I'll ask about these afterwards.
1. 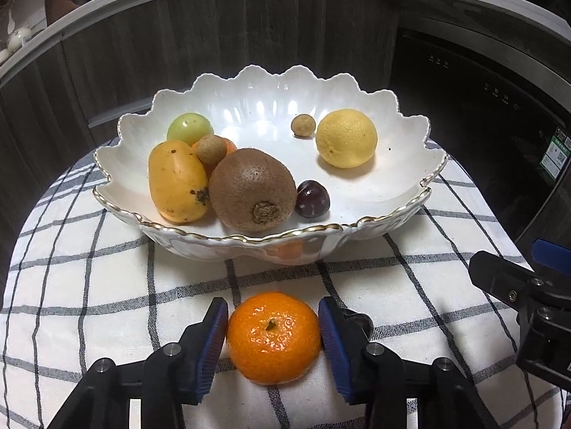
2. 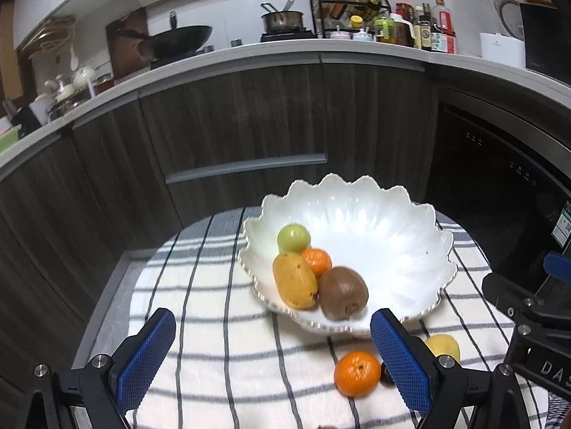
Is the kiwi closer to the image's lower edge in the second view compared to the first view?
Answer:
yes
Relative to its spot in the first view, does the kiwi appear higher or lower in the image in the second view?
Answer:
lower
